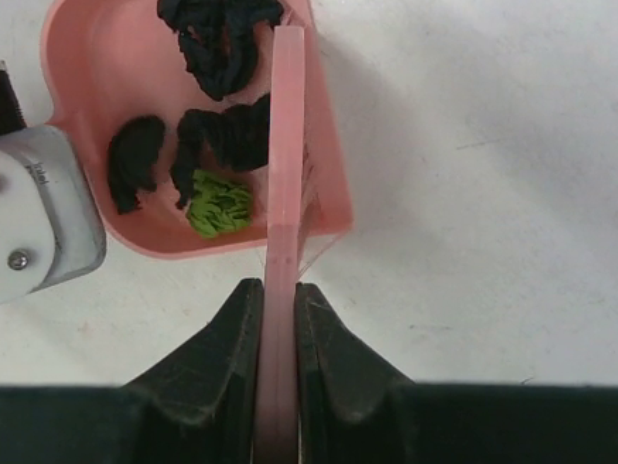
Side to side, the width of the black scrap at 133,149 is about 2.4 centimetres.
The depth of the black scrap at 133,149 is 28.4 centimetres.
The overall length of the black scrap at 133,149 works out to 5.1 centimetres.
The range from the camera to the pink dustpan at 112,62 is 28.3 centimetres.
